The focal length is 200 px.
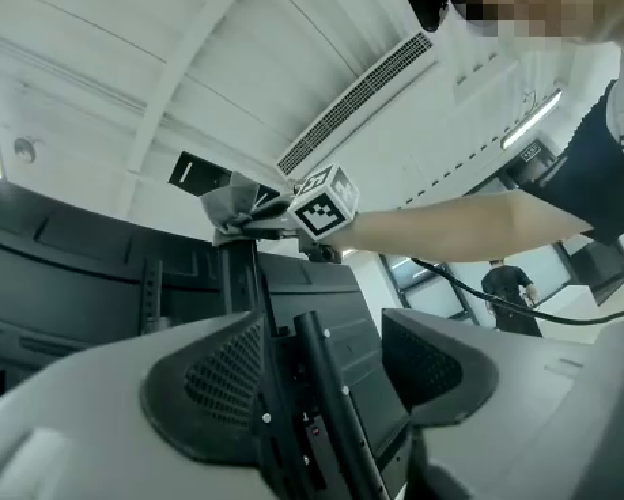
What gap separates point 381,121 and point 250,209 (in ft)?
4.48

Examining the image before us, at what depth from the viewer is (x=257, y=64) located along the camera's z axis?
0.95 metres

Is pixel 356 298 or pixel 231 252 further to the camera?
pixel 356 298

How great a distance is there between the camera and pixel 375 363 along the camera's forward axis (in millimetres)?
459

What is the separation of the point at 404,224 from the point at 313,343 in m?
0.23

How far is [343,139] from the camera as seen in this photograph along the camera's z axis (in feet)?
4.46

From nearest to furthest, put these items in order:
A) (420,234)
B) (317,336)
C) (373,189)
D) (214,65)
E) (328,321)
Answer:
(420,234) < (317,336) < (328,321) < (214,65) < (373,189)

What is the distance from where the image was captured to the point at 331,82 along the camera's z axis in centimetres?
117.0

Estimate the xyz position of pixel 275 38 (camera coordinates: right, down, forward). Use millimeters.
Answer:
(-243, -1240, 829)

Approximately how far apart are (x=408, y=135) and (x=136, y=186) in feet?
7.85

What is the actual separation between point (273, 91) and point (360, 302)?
1.41 meters

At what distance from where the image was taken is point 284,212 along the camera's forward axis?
0.35 m

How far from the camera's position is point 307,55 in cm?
96.1

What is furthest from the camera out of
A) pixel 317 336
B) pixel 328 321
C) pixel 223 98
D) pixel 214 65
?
pixel 223 98

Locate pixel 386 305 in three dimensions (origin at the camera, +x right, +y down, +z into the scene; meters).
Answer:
(1.258, 0.967, 3.399)

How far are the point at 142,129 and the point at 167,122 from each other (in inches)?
8.37

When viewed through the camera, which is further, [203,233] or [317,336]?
[203,233]

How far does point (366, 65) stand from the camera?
1.09 m

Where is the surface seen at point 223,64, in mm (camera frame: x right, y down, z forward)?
(-569, -1107, 896)

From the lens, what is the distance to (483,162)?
8.127 ft

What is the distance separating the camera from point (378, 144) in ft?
4.75

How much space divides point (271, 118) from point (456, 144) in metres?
2.44

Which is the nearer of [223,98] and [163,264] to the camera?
[163,264]
